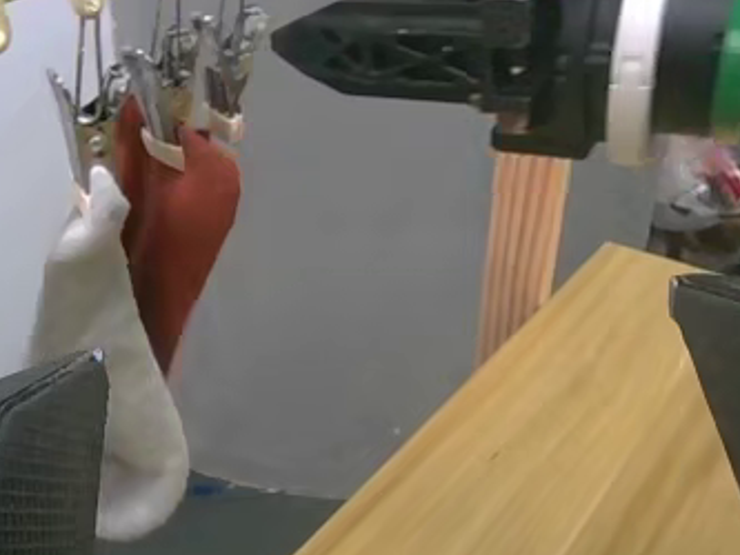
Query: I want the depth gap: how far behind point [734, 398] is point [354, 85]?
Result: around 17.4 cm
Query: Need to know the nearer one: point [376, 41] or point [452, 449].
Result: point [376, 41]
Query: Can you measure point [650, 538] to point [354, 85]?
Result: around 28.7 cm
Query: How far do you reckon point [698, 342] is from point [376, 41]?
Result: around 17.4 cm
